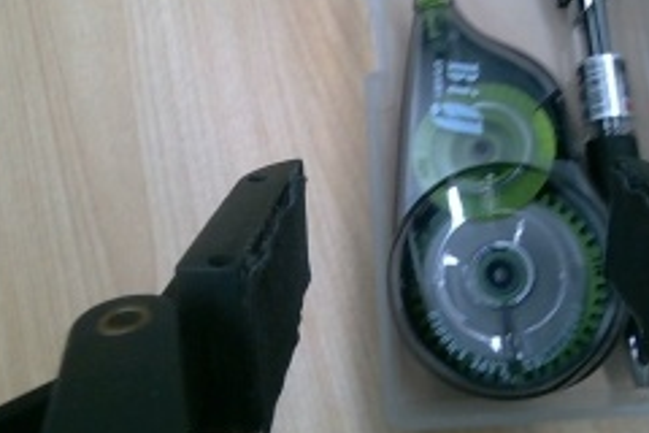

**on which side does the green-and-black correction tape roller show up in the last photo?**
right

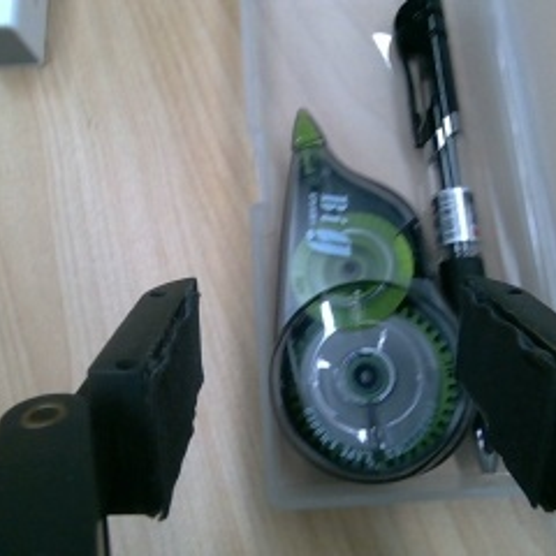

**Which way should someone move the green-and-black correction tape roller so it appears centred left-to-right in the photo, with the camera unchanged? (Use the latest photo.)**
left

